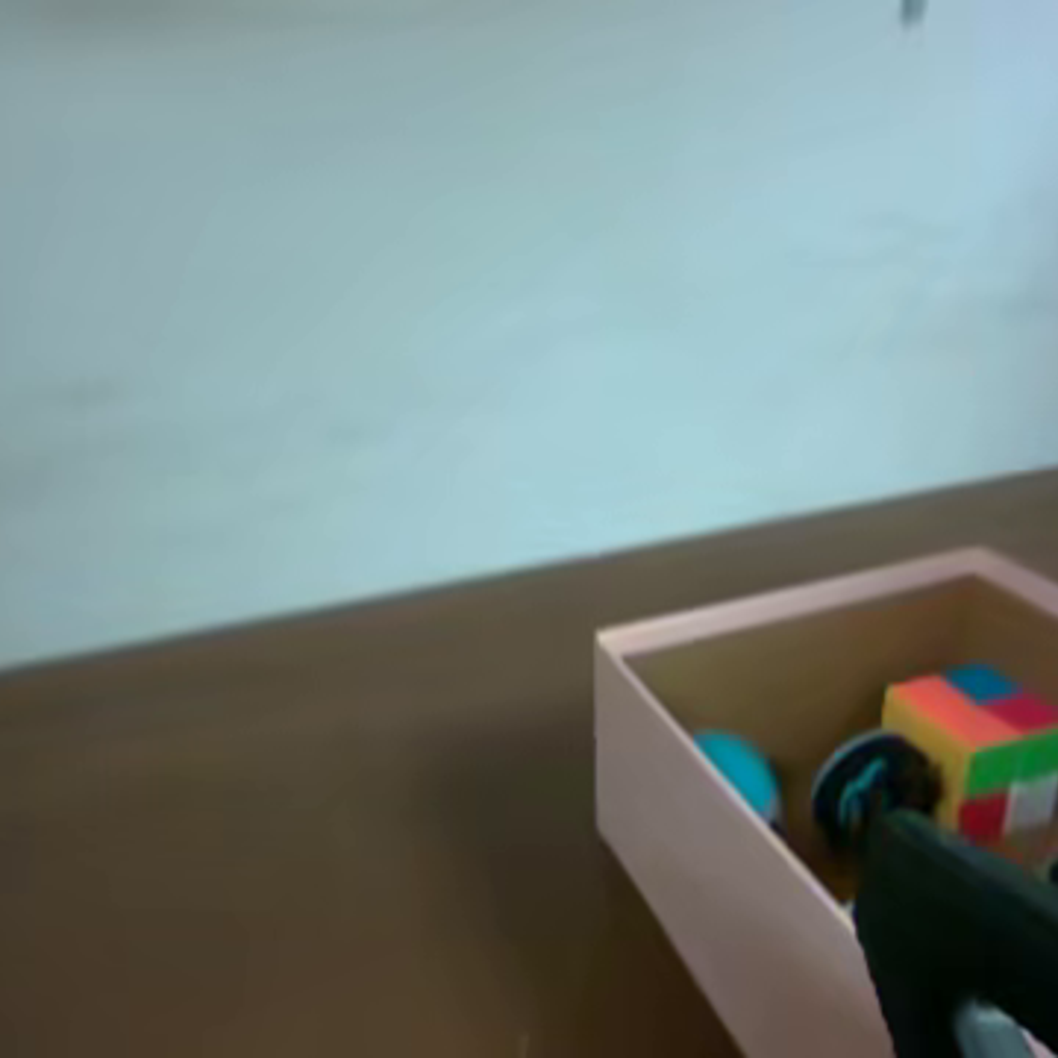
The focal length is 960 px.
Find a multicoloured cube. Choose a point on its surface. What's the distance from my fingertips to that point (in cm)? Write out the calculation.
Where the fingertips would meet: pixel (404, 868), depth ≈ 9.5 cm
Multicoloured cube: pixel (988, 733), depth ≈ 38.7 cm
Forward = object depth - fingertip depth = 38.7 - 9.5 = 29.2 cm
Right of the fingertips ≈ 23.6 cm
Down from the fingertips ≈ 4.9 cm
Straight-line distance = √(forward² + right² + down²) = √(29.2² + 23.6² + 4.9²) = 37.9 cm
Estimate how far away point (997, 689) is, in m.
0.410
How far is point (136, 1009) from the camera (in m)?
0.364
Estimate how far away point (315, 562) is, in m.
0.640
